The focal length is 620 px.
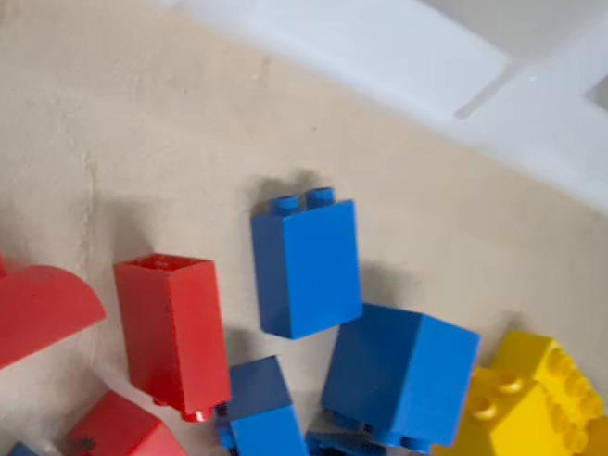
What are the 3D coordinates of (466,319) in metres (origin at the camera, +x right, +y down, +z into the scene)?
(0.063, 0.037, 0.302)

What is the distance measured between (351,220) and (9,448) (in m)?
0.133

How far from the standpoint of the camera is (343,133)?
0.249 meters

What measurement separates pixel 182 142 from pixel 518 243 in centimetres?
17.7

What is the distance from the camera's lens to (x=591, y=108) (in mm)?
252

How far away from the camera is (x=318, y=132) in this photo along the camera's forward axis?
240 millimetres

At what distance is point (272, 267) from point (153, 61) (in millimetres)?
73

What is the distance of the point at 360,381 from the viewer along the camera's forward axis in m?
0.240

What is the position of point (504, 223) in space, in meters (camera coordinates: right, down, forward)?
(0.078, 0.000, 0.314)

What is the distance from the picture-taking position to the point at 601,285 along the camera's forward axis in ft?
1.206

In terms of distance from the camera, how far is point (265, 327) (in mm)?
225

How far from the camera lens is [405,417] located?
0.230 meters

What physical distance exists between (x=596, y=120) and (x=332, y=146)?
8.2 cm

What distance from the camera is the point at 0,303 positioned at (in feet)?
0.428

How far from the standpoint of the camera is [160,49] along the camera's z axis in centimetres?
19.4

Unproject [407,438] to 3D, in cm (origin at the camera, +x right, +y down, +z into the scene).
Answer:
(3.4, 7.1, 24.3)

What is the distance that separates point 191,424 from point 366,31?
0.407 ft

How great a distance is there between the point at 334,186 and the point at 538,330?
5.57 inches
